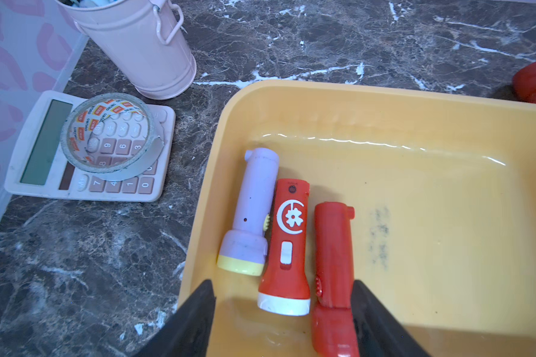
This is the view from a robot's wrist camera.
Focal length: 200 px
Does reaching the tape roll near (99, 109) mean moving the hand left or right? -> left
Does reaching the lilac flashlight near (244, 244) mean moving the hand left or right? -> left
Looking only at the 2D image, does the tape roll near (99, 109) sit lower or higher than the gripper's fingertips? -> higher
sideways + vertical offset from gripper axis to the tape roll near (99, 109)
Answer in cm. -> left: 21.2 centimeters, up: 4.5 centimeters
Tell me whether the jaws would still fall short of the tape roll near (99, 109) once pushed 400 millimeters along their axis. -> nope
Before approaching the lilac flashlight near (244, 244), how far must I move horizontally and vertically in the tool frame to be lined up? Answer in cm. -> left: 3.4 centimeters, down: 4.7 centimeters
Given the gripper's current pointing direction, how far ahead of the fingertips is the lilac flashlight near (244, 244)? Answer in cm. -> 7.5 centimeters
